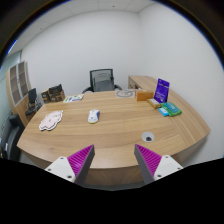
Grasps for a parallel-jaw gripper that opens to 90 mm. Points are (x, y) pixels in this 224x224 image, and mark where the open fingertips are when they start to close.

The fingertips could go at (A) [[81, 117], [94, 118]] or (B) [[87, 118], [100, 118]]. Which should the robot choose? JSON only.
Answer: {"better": "B", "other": "finger_hits_object"}

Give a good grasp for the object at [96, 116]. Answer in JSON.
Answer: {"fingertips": [[87, 117], [100, 117]]}

